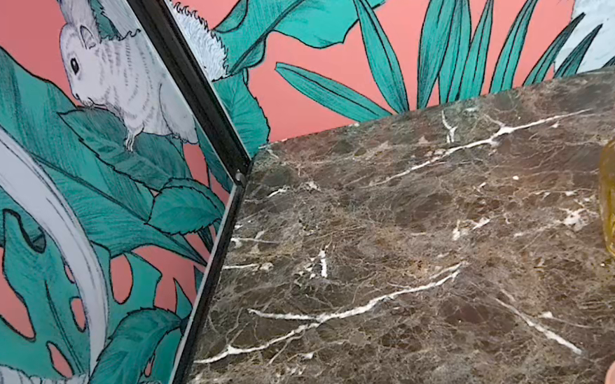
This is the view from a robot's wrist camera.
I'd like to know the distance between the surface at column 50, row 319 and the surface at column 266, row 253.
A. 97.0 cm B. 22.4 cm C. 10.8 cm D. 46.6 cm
B.
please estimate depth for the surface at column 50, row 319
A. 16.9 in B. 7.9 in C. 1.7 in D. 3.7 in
A.
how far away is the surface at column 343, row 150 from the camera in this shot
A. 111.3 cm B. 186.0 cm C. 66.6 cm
C.
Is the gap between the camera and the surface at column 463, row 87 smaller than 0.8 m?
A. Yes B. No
A.
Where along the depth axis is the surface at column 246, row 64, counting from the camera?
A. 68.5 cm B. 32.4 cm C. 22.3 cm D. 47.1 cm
A.
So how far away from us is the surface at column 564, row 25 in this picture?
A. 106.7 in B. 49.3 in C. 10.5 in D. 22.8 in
D.
